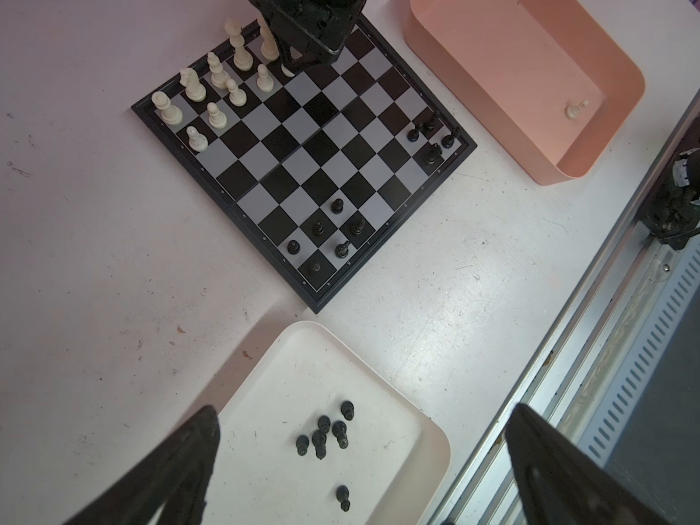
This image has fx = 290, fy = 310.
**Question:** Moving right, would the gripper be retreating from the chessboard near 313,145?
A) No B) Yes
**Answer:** B)

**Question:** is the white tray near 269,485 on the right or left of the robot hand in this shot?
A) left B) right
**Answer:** A)

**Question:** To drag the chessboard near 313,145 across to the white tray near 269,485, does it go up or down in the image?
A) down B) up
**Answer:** A)

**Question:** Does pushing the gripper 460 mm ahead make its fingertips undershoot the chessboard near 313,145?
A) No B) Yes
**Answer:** A)

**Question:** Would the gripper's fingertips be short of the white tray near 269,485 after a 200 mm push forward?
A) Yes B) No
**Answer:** B)

